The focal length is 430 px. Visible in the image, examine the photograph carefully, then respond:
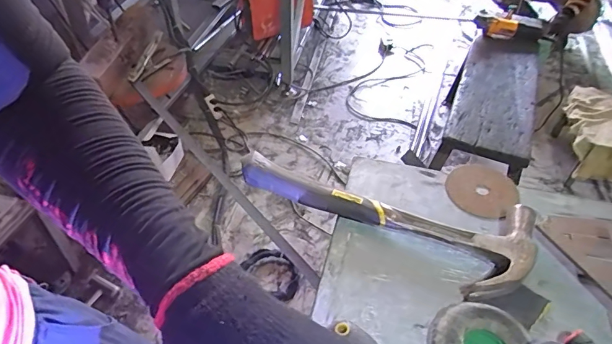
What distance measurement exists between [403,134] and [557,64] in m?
1.228

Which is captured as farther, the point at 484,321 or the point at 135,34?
the point at 135,34

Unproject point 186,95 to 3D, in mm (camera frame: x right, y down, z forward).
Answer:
(-611, -390, 2187)

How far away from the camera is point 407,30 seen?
2.646 metres

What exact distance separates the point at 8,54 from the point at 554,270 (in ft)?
1.640

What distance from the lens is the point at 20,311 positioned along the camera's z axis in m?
0.348

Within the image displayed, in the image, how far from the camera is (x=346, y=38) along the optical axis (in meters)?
2.726

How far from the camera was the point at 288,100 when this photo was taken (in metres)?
2.142

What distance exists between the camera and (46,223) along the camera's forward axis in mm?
1223

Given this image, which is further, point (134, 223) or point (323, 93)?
point (323, 93)

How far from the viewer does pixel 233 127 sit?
1.977 metres

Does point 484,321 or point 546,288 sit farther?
point 546,288

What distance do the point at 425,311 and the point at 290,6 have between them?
1.814 meters

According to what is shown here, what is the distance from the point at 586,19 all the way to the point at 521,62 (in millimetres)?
717

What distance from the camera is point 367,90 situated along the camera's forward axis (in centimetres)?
225.6

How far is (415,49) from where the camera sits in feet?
8.279

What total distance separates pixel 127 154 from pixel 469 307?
0.317 m

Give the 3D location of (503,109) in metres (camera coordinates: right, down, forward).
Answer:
(0.670, -0.213, 1.453)

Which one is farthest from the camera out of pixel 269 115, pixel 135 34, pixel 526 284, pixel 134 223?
pixel 269 115

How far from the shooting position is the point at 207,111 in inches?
80.34

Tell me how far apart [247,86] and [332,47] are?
2.066 ft

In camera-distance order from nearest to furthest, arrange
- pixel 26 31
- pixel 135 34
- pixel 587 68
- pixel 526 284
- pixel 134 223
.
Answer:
pixel 134 223 → pixel 26 31 → pixel 526 284 → pixel 135 34 → pixel 587 68

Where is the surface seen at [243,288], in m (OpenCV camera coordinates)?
(-0.034, 0.064, 0.234)
